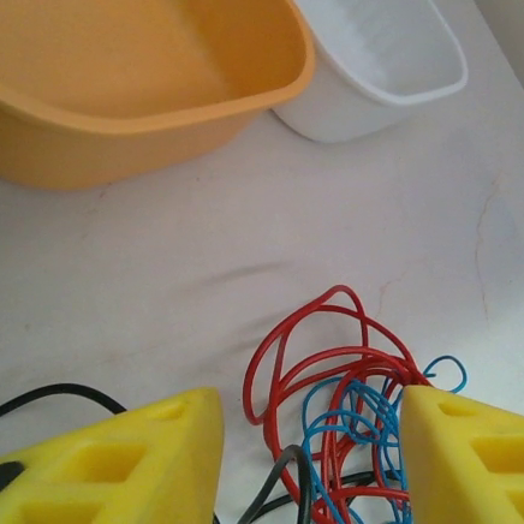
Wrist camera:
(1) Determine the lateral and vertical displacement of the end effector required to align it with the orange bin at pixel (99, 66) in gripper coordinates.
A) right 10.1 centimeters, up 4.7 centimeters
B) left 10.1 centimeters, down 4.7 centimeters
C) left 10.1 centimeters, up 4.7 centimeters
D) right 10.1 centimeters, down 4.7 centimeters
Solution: C
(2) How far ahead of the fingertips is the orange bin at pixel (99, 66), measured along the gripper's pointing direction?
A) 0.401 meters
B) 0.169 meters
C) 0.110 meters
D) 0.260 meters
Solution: B
